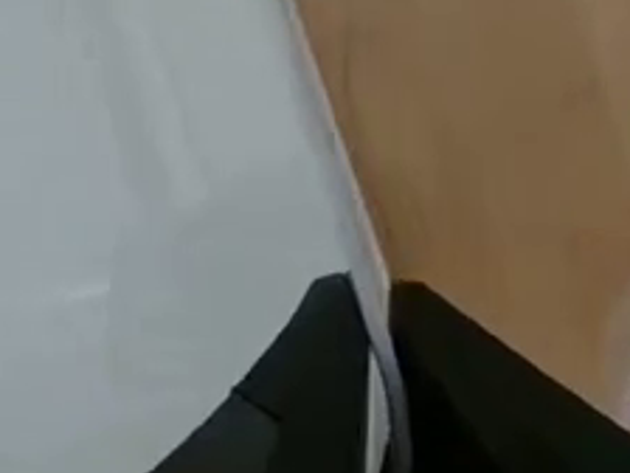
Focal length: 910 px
Of the surface at column 597, row 175 and the surface at column 496, row 389, the one nearer the lens is the surface at column 496, row 389.
From where the picture was taken, the surface at column 530, row 229 is about 243mm away.
The distance from the camera to the surface at column 142, row 181 comes out to 228mm.
The surface at column 156, row 29 has a depth from the camera of 228mm.
The surface at column 156, row 29 lies at a distance from the surface at column 147, row 198 of about 43mm.
The distance separating the surface at column 142, row 181 and the surface at column 530, row 229 is roughly 102mm.
Along the camera's viewing axis, the surface at column 147, row 198 is 228mm out.
